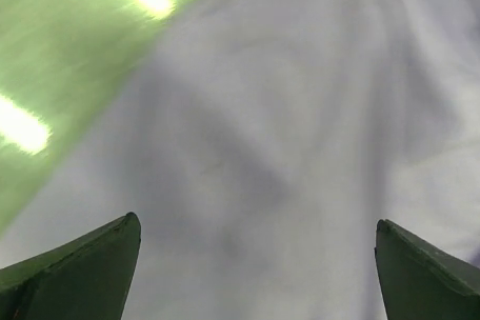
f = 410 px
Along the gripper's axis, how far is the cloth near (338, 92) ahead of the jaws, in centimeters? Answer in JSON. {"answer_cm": 10.6}
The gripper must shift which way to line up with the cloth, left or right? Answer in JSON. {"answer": "right"}
